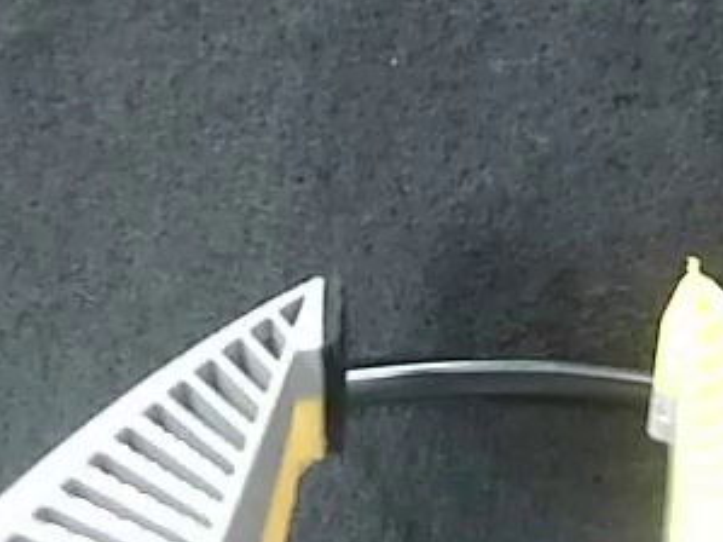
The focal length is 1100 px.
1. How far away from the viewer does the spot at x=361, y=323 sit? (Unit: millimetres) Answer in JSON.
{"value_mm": 145}
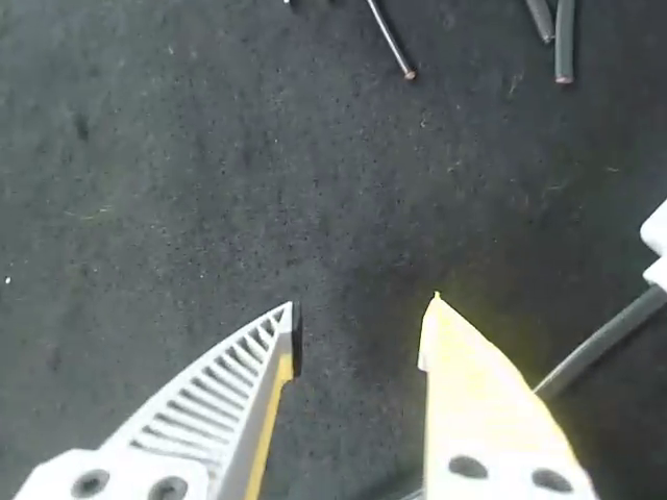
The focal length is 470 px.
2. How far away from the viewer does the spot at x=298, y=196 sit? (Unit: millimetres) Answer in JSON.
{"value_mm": 148}
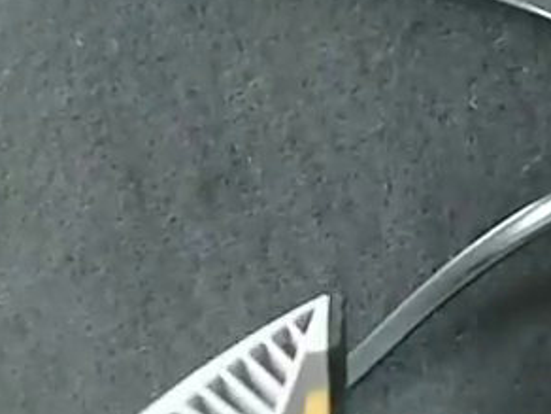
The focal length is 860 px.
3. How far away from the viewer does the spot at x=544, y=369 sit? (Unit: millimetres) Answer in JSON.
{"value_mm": 142}
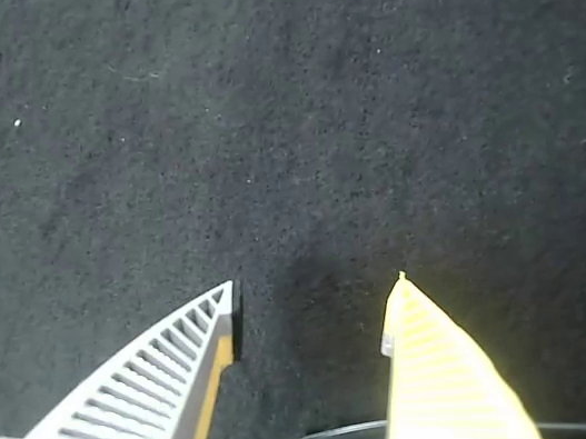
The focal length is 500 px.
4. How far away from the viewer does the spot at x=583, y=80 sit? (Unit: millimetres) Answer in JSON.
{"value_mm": 127}
